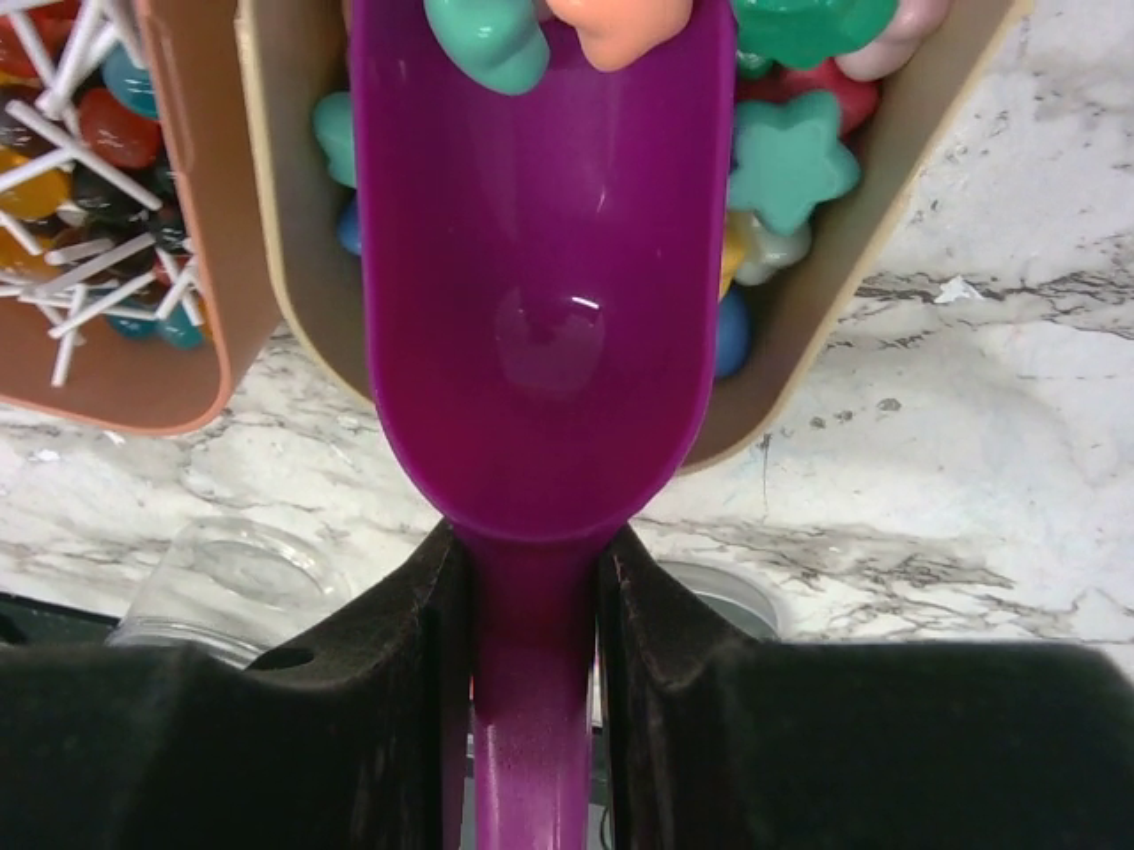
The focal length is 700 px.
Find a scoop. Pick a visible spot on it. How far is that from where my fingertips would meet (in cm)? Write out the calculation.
Where the fingertips would meet: at (545, 521), depth: about 14.9 cm
Scoop: at (544, 222), depth: about 12.7 cm
Ahead = object depth - fingertip depth = 12.7 - 14.9 = -2.2 cm
Right of the fingertips: about 0.1 cm
Down from the fingertips: about -5.8 cm
Total distance = sqrt(ahead^2 + right^2 + down^2) = sqrt((-2.2)^2 + 0.1^2 + (-5.8)^2) = 6.2 cm
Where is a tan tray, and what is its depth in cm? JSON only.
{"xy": [293, 39], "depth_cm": 10.8}
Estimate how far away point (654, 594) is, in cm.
9.6
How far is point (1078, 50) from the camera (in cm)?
12.1
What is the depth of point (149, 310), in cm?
18.3
